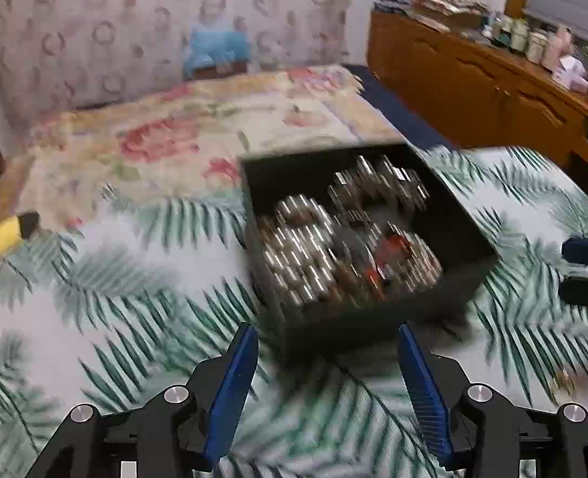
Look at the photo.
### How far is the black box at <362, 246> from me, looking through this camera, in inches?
Approx. 8.2 inches.

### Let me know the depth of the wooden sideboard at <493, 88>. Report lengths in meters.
Approx. 1.145 meters.

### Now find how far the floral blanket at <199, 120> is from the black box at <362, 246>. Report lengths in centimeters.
Approx. 94.7 centimeters.

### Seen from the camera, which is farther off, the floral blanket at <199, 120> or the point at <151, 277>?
The floral blanket at <199, 120>.

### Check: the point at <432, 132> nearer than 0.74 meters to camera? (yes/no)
No.

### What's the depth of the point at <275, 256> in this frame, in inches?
Approx. 7.4 inches.

